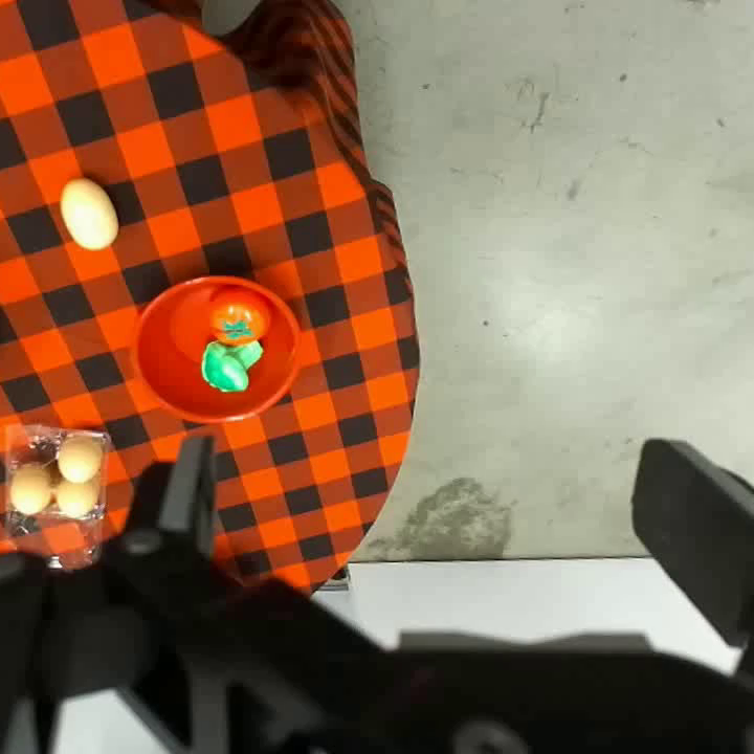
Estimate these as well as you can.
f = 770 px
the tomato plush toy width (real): 5.7 cm
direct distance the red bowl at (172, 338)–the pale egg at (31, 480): 21.6 cm
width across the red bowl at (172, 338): 15.5 cm
